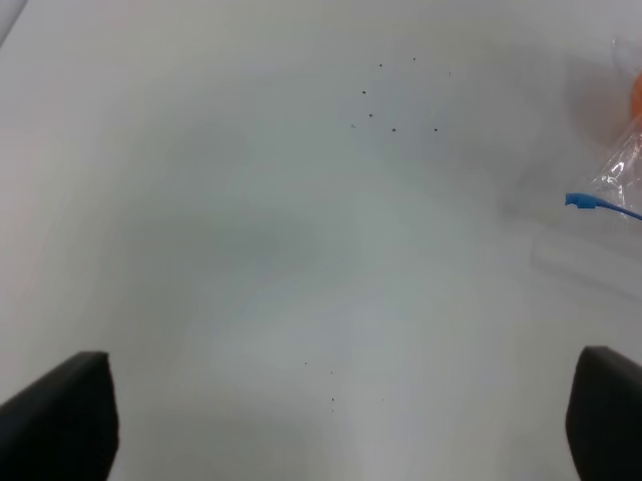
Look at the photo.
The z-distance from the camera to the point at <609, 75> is 51.7 cm.
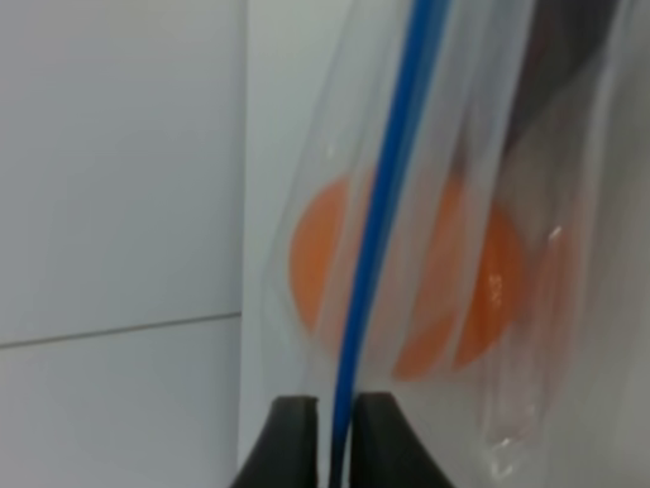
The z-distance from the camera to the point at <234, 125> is 46.5 cm.
